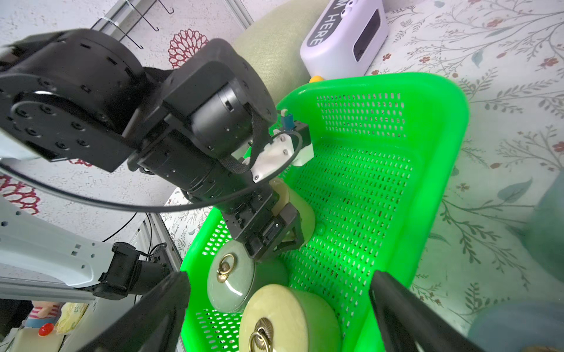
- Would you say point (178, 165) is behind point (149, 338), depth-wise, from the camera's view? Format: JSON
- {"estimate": true}
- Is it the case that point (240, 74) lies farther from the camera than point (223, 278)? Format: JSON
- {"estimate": false}
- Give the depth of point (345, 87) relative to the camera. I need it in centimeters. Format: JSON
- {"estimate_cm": 28}
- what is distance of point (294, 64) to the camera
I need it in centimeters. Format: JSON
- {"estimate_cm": 43}
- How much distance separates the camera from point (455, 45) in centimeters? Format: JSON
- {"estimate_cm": 32}
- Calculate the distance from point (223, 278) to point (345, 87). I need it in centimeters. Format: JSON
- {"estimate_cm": 28}
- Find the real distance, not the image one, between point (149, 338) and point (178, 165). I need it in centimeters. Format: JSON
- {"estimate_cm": 12}
